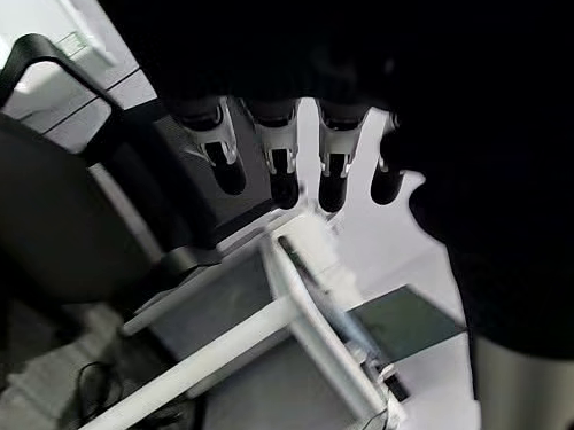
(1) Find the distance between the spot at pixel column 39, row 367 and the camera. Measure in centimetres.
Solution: Around 83.3 cm
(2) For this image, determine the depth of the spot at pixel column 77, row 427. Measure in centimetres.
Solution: Around 80.5 cm
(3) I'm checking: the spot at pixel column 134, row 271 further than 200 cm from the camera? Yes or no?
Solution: No
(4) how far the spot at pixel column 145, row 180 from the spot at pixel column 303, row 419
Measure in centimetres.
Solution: Around 73.2 cm
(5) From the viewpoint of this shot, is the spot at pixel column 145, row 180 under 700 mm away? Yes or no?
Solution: No
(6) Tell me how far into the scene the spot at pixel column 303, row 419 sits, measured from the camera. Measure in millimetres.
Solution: Around 897 mm
